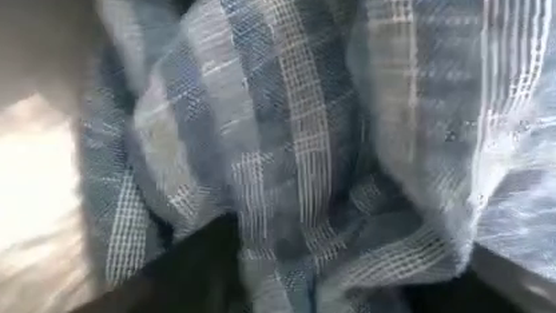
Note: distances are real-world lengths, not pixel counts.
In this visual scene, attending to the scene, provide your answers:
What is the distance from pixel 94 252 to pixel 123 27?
1.93 inches

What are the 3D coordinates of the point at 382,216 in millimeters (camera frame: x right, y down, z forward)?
(20, 11, 81)

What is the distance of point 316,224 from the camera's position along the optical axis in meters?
0.086

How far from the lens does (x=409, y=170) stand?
72 mm

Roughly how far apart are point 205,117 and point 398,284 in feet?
0.160

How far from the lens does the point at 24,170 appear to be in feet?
0.272

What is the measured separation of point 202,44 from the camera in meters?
0.087

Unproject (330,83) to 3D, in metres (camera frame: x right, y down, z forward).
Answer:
(0.010, -0.014, 0.084)

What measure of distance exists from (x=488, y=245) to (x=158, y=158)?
7.0 cm

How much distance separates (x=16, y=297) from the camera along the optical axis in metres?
0.079

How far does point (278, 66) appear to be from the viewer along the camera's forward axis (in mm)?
84

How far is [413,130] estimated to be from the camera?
0.231 ft

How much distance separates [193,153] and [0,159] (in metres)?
0.036

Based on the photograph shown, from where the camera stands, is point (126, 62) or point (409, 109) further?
point (126, 62)

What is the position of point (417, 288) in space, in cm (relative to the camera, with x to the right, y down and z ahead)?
(2.6, 2.4, 7.9)

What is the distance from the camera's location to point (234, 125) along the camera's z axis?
0.086 meters

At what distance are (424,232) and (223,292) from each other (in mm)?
41

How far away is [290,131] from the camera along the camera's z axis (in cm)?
8.5

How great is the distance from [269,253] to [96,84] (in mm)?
54
